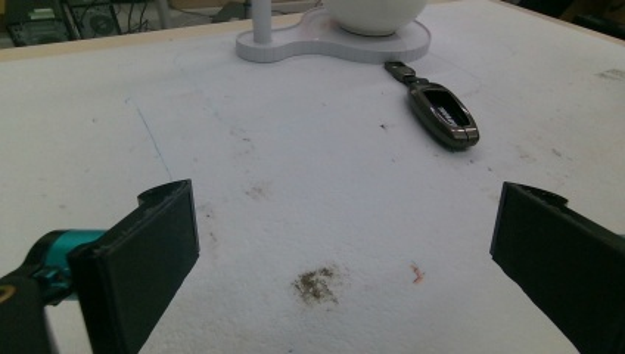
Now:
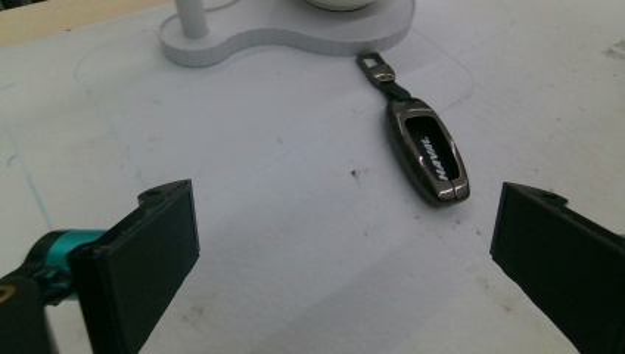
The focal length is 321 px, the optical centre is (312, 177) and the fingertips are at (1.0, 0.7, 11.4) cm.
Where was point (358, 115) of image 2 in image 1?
[386, 96]
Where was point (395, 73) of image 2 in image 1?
[416, 72]
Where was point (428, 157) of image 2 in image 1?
[443, 116]
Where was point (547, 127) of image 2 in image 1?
[547, 113]
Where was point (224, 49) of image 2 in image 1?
[283, 51]
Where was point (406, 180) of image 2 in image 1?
[425, 132]
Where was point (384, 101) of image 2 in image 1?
[406, 89]
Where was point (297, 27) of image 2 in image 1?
[338, 41]
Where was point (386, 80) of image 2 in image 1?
[409, 74]
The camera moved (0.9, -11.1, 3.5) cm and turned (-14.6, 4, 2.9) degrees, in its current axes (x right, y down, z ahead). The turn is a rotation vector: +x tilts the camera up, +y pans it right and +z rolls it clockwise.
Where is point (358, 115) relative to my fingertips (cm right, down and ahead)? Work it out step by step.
In image 1: (386, 96)
Lens distortion: small
Without the rotation = (386, 96) rotated by (14.6, -4, -2.9) degrees = (362, -1)
Parallax in y = -1 - 115 = -116 px
Pixels from centre = -1 - 177 = -178 px
Depth = (focal length * move down - pixels from centre * move ahead) / parallax = (321 * (-11.1) - (-178) * 3.5) / (-116) = (-3563.1 - (-623)) / (-116) = -2940.1 / (-116) = 25.3 cm
Right of the camera = (x - centre x) * depth / focal length = (358 - 312) * 25.3 / 321 = 3.6 cm
Down from the camera = (y - centre y) * depth / focal length = (115 - 177) * 25.3 / 321 = -4.9 cm
From the fingertips = (right, down, depth) - fingertips = (3.6, -4.9, 25.3) - (1.0, 0.7, 11.4) = (2.6, -5.6, 13.9) cm
Would the fingertips close on that exact spot? no
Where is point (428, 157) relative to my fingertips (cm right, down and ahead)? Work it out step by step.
In image 1: (443, 116)
Lens distortion: small
Without the rotation = (443, 116) rotated by (14.6, -4, -2.9) degrees = (422, 21)
Parallax in y = 21 - 157 = -136 px
Pixels from centre = 21 - 177 = -156 px
Depth = (focal length * move down - pixels from centre * move ahead) / parallax = (321 * (-11.1) - (-156) * 3.5) / (-136) = (-3563.1 - (-546)) / (-136) = -3017.1 / (-136) = 22.2 cm
Right of the camera = (x - centre x) * depth / focal length = (428 - 312) * 22.2 / 321 = 8.0 cm
Down from the camera = (y - centre y) * depth / focal length = (157 - 177) * 22.2 / 321 = -1.4 cm
From the fingertips = (right, down, depth) - fingertips = (8.0, -1.4, 22.2) - (1.0, 0.7, 11.4) = (7.0, -2.1, 10.8) cm
Would the fingertips close on that exact spot? no
